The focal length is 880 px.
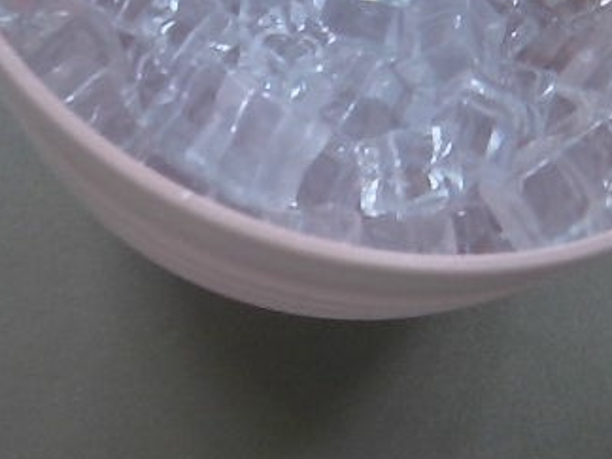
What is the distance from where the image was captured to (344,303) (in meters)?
0.186

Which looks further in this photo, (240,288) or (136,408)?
(136,408)

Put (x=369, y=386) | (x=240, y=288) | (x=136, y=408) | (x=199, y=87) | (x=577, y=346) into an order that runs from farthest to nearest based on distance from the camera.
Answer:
1. (x=577, y=346)
2. (x=369, y=386)
3. (x=136, y=408)
4. (x=199, y=87)
5. (x=240, y=288)

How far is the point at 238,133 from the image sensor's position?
8.08 inches

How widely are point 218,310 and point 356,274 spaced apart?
0.098 meters

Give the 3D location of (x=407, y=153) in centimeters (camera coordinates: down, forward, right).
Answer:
(-1.8, 21.8, 2.4)

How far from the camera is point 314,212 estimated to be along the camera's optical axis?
0.203 metres

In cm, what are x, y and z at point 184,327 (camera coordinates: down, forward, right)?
(2.8, 25.1, -3.5)

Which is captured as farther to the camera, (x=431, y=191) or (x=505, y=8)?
(x=505, y=8)

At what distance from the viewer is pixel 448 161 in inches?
8.67

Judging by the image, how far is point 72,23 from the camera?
209 mm

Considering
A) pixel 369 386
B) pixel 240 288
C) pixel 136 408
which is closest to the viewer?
pixel 240 288

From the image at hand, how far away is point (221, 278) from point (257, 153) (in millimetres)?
33

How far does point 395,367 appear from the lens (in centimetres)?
26.1

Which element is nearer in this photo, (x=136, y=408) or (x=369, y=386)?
(x=136, y=408)

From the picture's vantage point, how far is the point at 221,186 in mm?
199

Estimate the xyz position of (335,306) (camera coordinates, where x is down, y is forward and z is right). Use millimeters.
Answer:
(17, 191, 6)

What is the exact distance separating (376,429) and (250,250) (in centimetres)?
10.5

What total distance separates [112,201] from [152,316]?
0.261ft

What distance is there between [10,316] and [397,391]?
0.371 ft

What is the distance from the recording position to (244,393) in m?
0.246

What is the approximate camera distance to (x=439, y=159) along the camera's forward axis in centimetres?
22.0

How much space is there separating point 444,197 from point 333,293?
49mm
